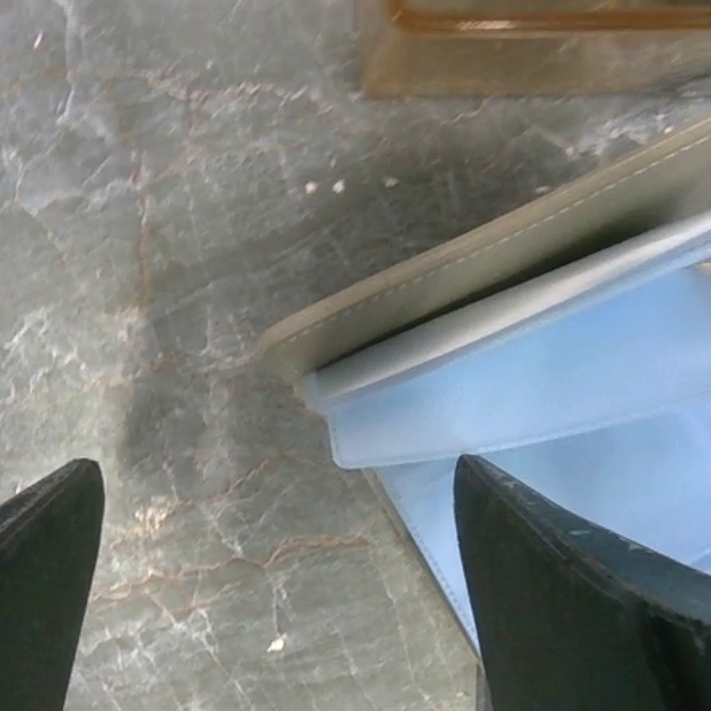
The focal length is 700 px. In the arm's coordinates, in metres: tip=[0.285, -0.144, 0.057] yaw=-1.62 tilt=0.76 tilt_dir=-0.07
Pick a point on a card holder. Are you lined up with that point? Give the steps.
Card holder: pixel (576, 331)
Going straight down, the gripper lands at: (274, 435)
Error right in the image ≈ 0.066 m
Error up in the image ≈ 0.030 m
Image right, in the arm's axes = (cos(yaw), sin(yaw)) = (cos(-1.62), sin(-1.62)) = (-0.049, -0.999)
Image up, in the arm's axes = (-sin(yaw), cos(yaw)) = (0.999, -0.049)
Move = error right * image right + error up * image up = 0.066 * (-0.049, -0.999) + 0.030 * (0.999, -0.049) = (0.027, -0.067) m
New position = tip + move = (0.285, -0.144) + (0.027, -0.067) = (0.312, -0.211) m
Distance to move = sqrt(0.027^2 + (-0.067)^2) = 0.072 m
Lined up (within 0.02 m)? 0.072 >= 0.02, so no
